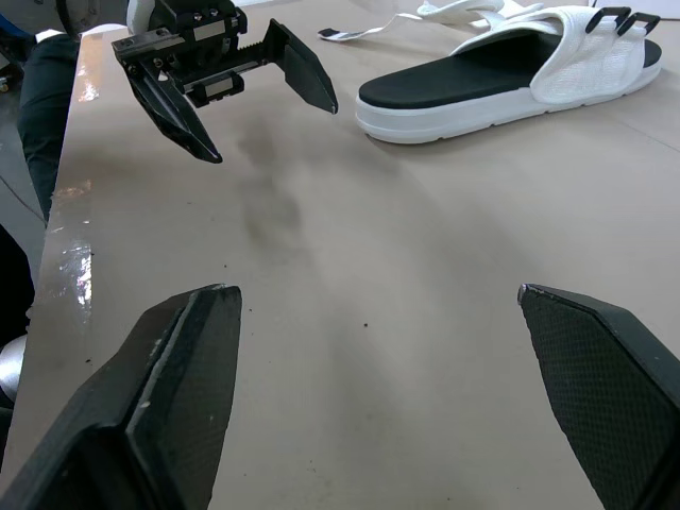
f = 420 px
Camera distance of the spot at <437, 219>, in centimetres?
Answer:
I'd say 23 cm.
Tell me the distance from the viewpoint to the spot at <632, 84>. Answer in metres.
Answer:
0.31 m or so.
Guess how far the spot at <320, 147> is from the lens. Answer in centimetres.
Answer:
Approximately 29 cm.
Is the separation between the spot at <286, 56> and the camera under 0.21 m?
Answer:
nope
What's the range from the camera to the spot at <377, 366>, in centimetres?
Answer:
Roughly 16 cm from the viewpoint.
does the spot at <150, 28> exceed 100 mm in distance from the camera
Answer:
yep
